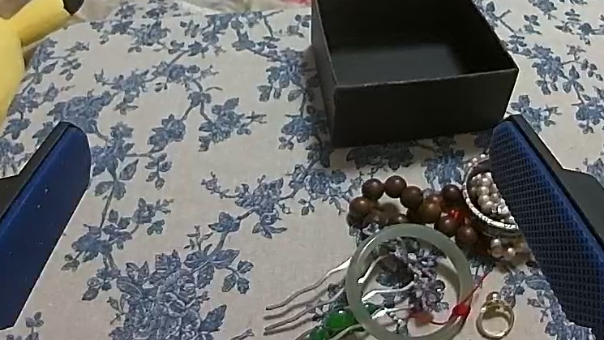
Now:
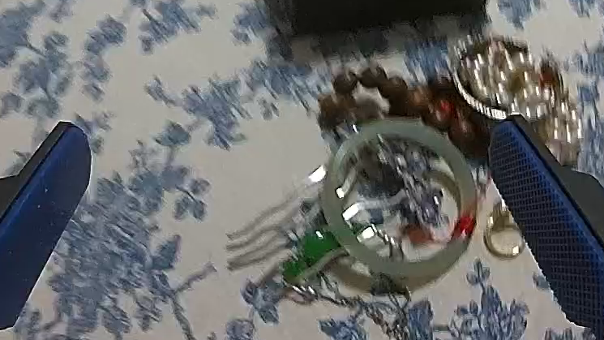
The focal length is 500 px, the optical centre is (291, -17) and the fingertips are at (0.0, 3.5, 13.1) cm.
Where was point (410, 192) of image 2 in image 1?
[418, 282]
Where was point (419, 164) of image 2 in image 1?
[428, 260]
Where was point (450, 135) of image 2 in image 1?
[456, 239]
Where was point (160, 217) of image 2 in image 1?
[211, 289]
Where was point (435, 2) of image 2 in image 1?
[456, 121]
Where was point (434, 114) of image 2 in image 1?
[444, 220]
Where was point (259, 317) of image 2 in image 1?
out of view
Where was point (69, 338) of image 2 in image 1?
out of view
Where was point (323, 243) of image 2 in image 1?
[343, 318]
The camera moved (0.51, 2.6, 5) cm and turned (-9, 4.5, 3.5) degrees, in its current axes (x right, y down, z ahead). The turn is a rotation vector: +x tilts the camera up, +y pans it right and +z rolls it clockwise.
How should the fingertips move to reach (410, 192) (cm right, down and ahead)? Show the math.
Match in image 1: (418, 282)
Lens distortion: too large to triangulate
Estimated depth ≈ 20.5 cm
Right of the camera ≈ 5.3 cm
Down from the camera ≈ 9.3 cm
From the fingertips = (right, down, depth) - fingertips = (5.3, 9.3, 20.5) - (0.0, 3.5, 13.1) = (5.3, 5.8, 7.4) cm
Between the fingers? no
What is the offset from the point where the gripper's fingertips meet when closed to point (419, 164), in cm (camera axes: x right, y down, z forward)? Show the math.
Match in image 1: (428, 260)
Lens distortion: too large to triangulate
Estimated depth ≈ 21.3 cm
Right of the camera ≈ 5.9 cm
Down from the camera ≈ 8.2 cm
From the fingertips = (right, down, depth) - fingertips = (5.9, 8.2, 21.3) - (0.0, 3.5, 13.1) = (5.9, 4.7, 8.2) cm
Between the fingers? no
